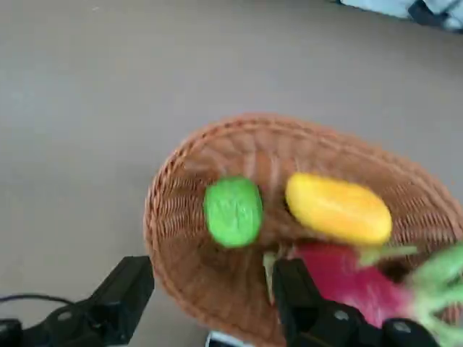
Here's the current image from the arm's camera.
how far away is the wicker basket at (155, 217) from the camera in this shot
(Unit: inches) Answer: 11.7 in
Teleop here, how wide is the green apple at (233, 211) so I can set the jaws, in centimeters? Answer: 6.2 cm
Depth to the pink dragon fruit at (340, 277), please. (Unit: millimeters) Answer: 252 mm
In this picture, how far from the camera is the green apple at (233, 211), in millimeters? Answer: 283 mm
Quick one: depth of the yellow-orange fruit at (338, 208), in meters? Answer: 0.288 m
